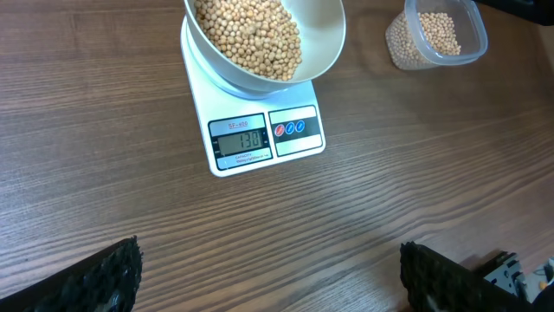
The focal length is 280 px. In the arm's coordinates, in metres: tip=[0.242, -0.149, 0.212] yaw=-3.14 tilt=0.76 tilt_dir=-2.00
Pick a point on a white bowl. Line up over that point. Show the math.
White bowl: pixel (318, 14)
Spot straight below the gripper: (199, 229)
Offset right in the image ≈ 0.107 m
Offset up in the image ≈ 0.241 m
Image right, in the arm's axes = (cos(yaw), sin(yaw)) = (cos(-3.14), sin(-3.14)) = (-1.000, -0.002)
Image up, in the arm's axes = (-sin(yaw), cos(yaw)) = (0.002, -1.000)
Move = offset right × image right + offset up × image up = 0.107 × (-1.000, -0.002) + 0.241 × (0.002, -1.000) = (-0.107, -0.241) m
Target = tip + move = (0.242, -0.149) + (-0.107, -0.241) = (0.135, -0.390) m
Length of the move = √((-0.107)² + (-0.241)²) = 0.264 m
Lined up already (within 0.02 m)? 0.264 ≥ 0.02, so no
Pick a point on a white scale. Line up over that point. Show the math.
White scale: pixel (262, 129)
Spot straight below the gripper: (199, 229)
Offset right in the image ≈ 0.063 m
Offset up in the image ≈ 0.113 m
Image right, in the arm's axes = (cos(yaw), sin(yaw)) = (cos(-3.14), sin(-3.14)) = (-1.000, -0.002)
Image up, in the arm's axes = (-sin(yaw), cos(yaw)) = (0.002, -1.000)
Move = offset right × image right + offset up × image up = 0.063 × (-1.000, -0.002) + 0.113 × (0.002, -1.000) = (-0.063, -0.113) m
Target = tip + move = (0.242, -0.149) + (-0.063, -0.113) = (0.179, -0.262) m
Length of the move = √((-0.063)² + (-0.113)²) = 0.129 m
Lined up already (within 0.02 m)? 0.129 ≥ 0.02, so no
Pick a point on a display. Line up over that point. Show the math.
Display: pixel (241, 142)
Spot straight below the gripper: (199, 229)
Offset right in the image ≈ 0.038 m
Offset up in the image ≈ 0.095 m
Image right, in the arm's axes = (cos(yaw), sin(yaw)) = (cos(-3.14), sin(-3.14)) = (-1.000, -0.002)
Image up, in the arm's axes = (-sin(yaw), cos(yaw)) = (0.002, -1.000)
Move = offset right × image right + offset up × image up = 0.038 × (-1.000, -0.002) + 0.095 × (0.002, -1.000) = (-0.038, -0.095) m
Target = tip + move = (0.242, -0.149) + (-0.038, -0.095) = (0.204, -0.244) m
Length of the move = √((-0.038)² + (-0.095)²) = 0.102 m
Lined up already (within 0.02 m)? 0.102 ≥ 0.02, so no
